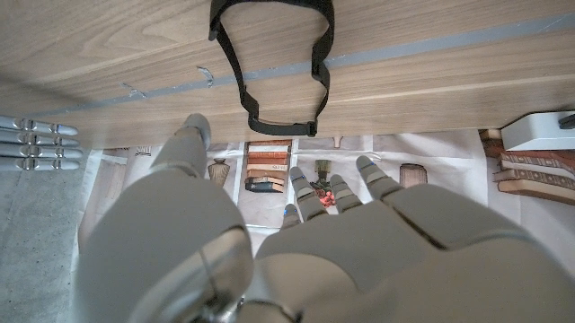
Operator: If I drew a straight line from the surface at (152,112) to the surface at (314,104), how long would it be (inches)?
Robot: 14.1 in
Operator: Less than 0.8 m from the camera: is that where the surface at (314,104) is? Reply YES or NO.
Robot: YES
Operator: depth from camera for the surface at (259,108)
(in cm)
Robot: 39.3 cm
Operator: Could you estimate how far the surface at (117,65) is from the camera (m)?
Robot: 0.300 m
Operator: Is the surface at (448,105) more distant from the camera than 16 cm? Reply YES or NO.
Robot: YES
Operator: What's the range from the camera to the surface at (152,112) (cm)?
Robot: 44.5 cm
